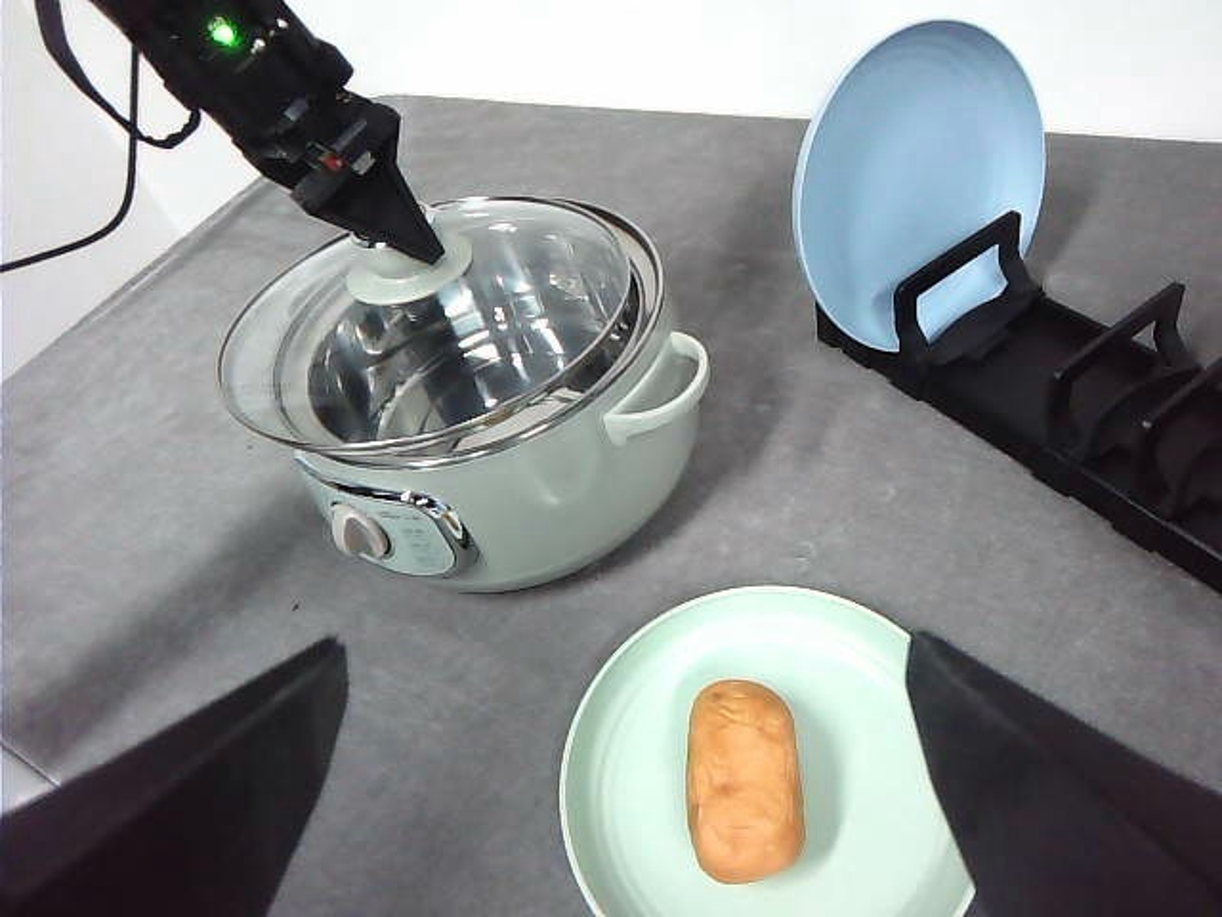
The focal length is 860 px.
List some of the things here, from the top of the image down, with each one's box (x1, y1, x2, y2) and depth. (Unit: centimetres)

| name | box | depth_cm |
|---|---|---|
| light blue plate | [792, 21, 1044, 352] | 55.9 |
| light green electric pot | [220, 199, 708, 590] | 42.8 |
| black dish rack | [817, 212, 1222, 592] | 50.3 |
| light green plate | [559, 586, 972, 917] | 39.6 |
| brown bread roll | [687, 680, 806, 883] | 37.2 |

